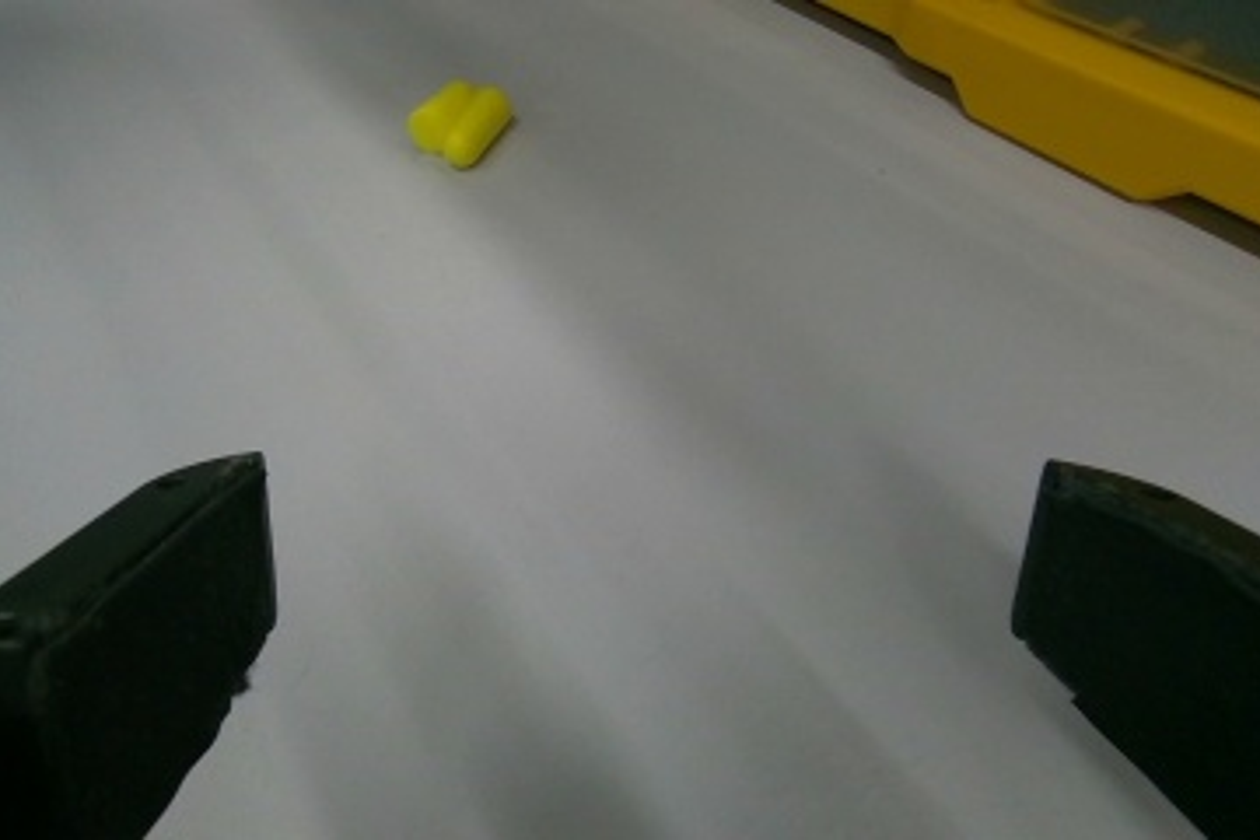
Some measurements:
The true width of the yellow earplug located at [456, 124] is 1 inch.
